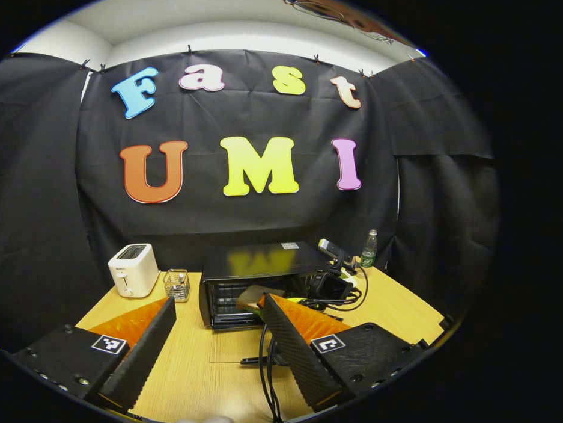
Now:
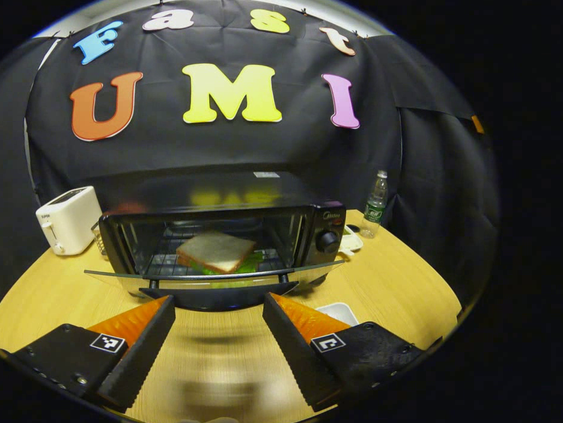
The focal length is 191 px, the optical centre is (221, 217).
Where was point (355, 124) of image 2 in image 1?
[357, 185]
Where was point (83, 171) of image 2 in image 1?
[138, 229]
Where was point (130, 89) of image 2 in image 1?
[178, 159]
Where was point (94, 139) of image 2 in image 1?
[147, 202]
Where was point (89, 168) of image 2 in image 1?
[143, 227]
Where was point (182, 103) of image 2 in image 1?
[222, 176]
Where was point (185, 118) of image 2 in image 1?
[225, 192]
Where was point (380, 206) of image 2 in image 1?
[371, 256]
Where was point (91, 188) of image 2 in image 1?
[149, 246]
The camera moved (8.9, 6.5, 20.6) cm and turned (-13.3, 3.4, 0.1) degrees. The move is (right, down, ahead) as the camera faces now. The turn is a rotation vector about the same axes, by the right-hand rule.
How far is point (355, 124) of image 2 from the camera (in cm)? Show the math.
In image 1: (357, 185)
Lens distortion: too large to triangulate
Estimated depth ≈ 56.2 cm
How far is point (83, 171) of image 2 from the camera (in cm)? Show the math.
In image 1: (138, 229)
Lens distortion: too large to triangulate
Estimated depth ≈ 56.0 cm
